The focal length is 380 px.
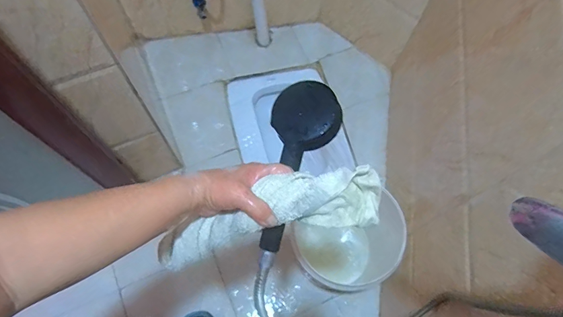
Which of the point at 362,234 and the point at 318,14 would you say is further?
the point at 318,14

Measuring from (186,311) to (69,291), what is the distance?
33.7cm

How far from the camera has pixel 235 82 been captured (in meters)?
1.489

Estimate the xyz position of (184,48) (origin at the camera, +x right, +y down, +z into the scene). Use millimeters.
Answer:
(-379, -432, 1518)

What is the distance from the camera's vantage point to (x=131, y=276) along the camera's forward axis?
1158 mm

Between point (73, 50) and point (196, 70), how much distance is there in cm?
84.2

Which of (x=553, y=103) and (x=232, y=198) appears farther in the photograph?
(x=553, y=103)

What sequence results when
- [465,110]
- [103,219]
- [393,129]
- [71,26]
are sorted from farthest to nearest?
1. [393,129]
2. [465,110]
3. [71,26]
4. [103,219]

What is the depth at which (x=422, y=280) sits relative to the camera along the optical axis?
89.4 centimetres

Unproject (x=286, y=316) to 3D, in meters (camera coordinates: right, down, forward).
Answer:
(0.015, 0.495, 1.174)

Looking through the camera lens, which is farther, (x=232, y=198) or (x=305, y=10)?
(x=305, y=10)

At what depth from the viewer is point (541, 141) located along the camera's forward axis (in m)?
0.508

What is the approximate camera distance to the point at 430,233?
866 millimetres

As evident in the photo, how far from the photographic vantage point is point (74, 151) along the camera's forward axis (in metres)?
0.871

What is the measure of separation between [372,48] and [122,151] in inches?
37.24

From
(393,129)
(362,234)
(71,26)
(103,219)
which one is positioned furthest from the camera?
(393,129)

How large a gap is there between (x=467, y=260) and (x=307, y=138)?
1.407 ft

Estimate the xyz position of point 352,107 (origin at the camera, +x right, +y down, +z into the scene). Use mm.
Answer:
(273, -196, 1466)

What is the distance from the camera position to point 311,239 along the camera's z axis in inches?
48.22

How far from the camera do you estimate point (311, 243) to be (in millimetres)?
1225

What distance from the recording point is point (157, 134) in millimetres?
1076

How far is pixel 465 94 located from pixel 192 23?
1.037 meters

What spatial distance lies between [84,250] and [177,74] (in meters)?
1.266
